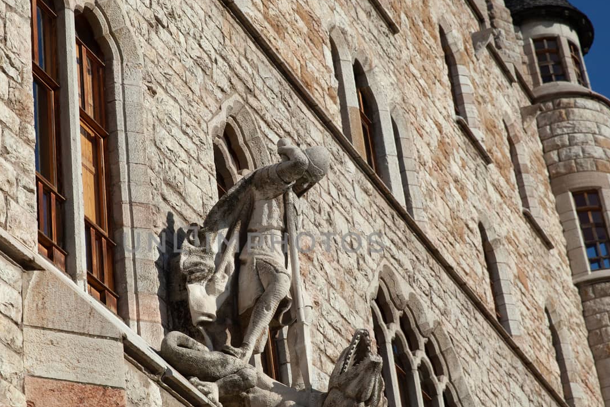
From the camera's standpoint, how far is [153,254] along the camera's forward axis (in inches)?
310

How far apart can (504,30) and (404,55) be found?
7120 mm

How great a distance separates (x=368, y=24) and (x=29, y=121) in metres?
7.58

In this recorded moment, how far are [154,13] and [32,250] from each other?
10.2 ft

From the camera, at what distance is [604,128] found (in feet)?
71.5

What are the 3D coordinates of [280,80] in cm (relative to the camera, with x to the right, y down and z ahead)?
(-18, -93, 1078)

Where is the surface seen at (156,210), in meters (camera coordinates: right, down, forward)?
(-0.84, 0.04, 8.09)

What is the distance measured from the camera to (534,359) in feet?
53.6

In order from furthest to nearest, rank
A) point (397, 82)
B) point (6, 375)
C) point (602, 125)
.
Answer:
point (602, 125) > point (397, 82) > point (6, 375)

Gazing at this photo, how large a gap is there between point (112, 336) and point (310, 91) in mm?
5636

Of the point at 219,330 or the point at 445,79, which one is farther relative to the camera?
the point at 445,79

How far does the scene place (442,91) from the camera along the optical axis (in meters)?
16.2

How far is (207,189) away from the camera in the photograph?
29.1 feet

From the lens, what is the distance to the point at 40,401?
19.5ft

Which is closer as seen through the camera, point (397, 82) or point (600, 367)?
point (397, 82)

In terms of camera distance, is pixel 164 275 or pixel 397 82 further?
pixel 397 82

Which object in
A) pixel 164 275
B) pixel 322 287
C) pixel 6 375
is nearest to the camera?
pixel 6 375

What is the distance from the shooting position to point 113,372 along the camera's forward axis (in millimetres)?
6179

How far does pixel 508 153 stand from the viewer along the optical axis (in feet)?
61.4

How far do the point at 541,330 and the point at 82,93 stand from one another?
33.3ft

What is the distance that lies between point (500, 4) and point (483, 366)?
9639mm

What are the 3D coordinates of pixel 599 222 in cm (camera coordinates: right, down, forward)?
(421, 27, 2059)

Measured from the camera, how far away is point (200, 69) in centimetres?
944
